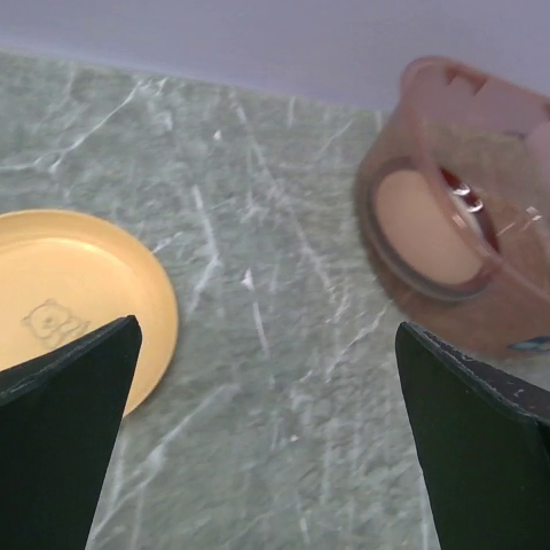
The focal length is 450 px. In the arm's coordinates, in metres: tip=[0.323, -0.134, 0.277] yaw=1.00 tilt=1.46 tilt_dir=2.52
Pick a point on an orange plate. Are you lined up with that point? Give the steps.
Orange plate: pixel (33, 298)
Spot straight below the gripper: (150, 462)
Offset right in the image ~ -0.117 m
Offset up in the image ~ 0.117 m
Image right, in the arm's axes = (cos(yaw), sin(yaw)) = (cos(1.00), sin(1.00)) = (0.540, 0.841)
Image up, in the arm's axes = (-sin(yaw), cos(yaw)) = (-0.841, 0.540)
Move = offset right * image right + offset up * image up = -0.117 * (0.540, 0.841) + 0.117 * (-0.841, 0.540) = (-0.162, -0.035) m
Target = tip + move = (0.323, -0.134) + (-0.162, -0.035) = (0.161, -0.169) m
Distance to move = sqrt((-0.162)**2 + (-0.035)**2) = 0.166 m
Lined up (within 0.02 m)? 0.166 >= 0.02, so no
